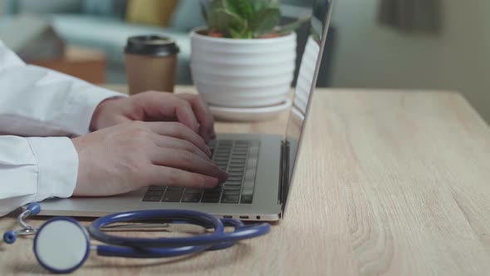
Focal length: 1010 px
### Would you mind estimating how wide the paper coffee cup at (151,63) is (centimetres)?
8.3 centimetres

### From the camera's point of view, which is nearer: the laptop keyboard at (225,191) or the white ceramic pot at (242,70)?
The laptop keyboard is the nearer one.

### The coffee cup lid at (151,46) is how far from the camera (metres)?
Maybe 1.538 metres.

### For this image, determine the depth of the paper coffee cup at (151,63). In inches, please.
It's roughly 60.8 inches from the lens.

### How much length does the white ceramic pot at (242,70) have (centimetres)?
15.6 centimetres.

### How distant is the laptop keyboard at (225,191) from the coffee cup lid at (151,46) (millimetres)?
~418 millimetres

